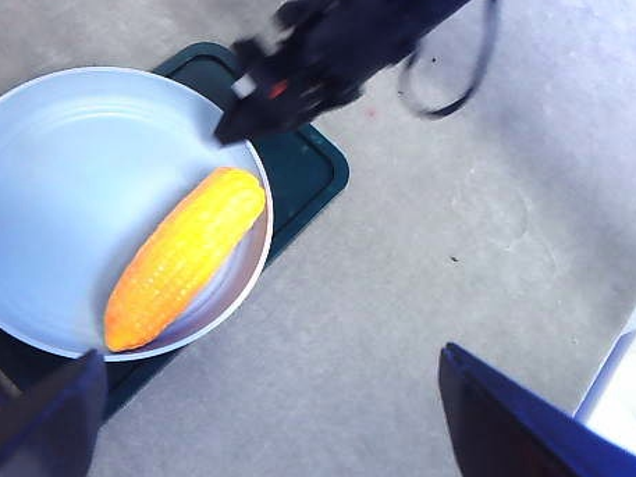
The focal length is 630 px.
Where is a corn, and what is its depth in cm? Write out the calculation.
Position in the image: (198, 235)
Edges: (149, 236), (206, 283)
Apparent size = sqrt((206 - 149)^2 + (283 - 236)^2) = 74 px
True size ≈ 4.6 cm
Depth = focal length * true size / apparent size = 630 * 4.6 / 74 = 39.2 cm
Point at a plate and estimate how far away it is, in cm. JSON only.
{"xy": [71, 168], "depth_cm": 43.1}
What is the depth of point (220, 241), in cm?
39.2
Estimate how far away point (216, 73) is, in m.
0.496
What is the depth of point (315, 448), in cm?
39.0
